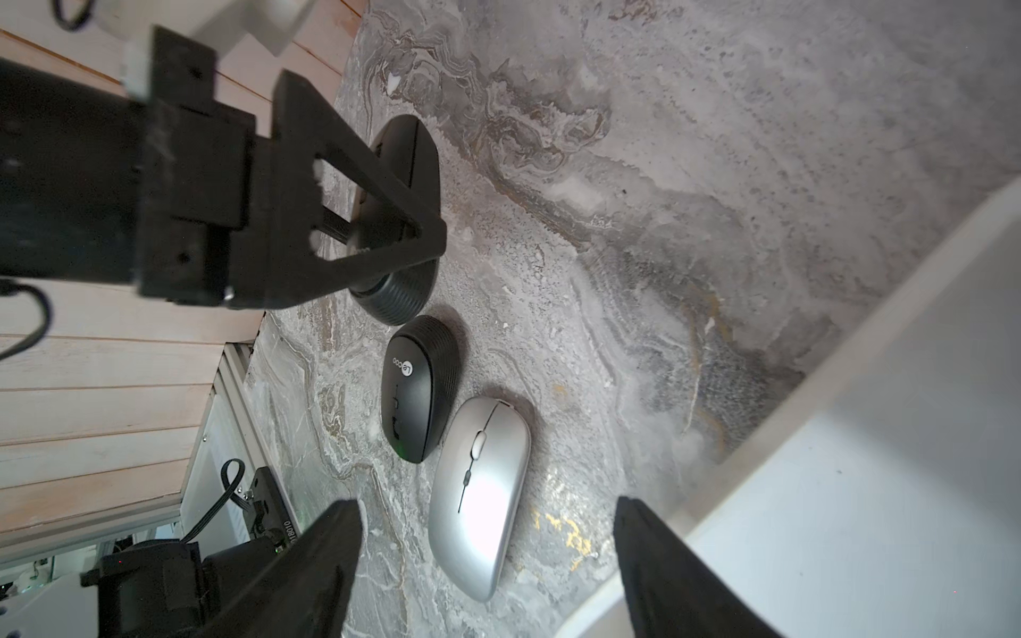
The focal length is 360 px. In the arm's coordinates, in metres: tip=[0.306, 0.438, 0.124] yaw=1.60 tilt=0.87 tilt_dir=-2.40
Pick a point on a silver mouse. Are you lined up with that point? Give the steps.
Silver mouse: at (480, 497)
Going straight down, the gripper lands at: (622, 451)
Offset right in the image ≈ -0.072 m
Offset up in the image ≈ -0.028 m
Image right, in the arm's axes = (cos(yaw), sin(yaw)) = (cos(1.60), sin(1.60)) = (-0.029, 1.000)
Image up, in the arm's axes = (-sin(yaw), cos(yaw)) = (-1.000, -0.029)
Move = offset right × image right + offset up × image up = -0.072 × (-0.029, 1.000) + (-0.028) × (-1.000, -0.029) = (0.030, -0.071) m
New position = tip + move = (0.306, 0.438) + (0.030, -0.071) = (0.336, 0.367) m
Distance to move = √(0.030² + (-0.071)²) = 0.077 m
Lined up (within 0.02 m)? 0.077 ≥ 0.02, so no
